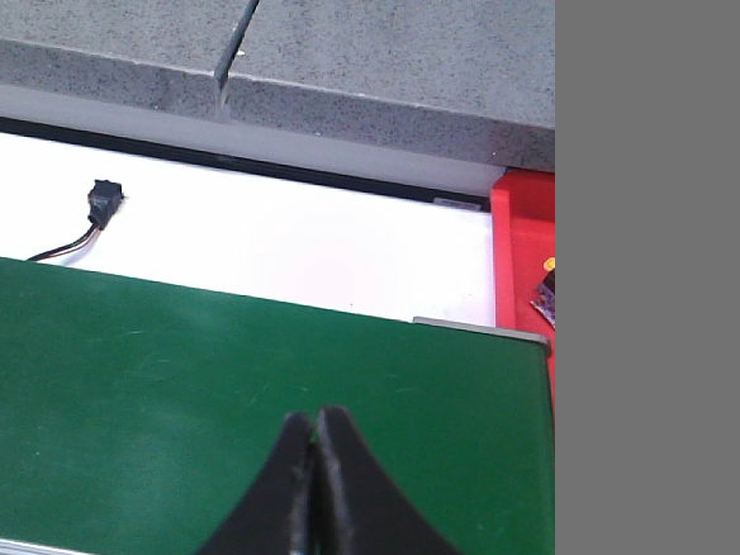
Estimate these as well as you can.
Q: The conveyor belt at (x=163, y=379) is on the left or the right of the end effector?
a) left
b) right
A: a
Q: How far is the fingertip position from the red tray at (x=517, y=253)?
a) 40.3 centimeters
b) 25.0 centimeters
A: a
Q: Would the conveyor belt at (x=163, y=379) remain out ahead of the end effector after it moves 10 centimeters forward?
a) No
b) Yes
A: b
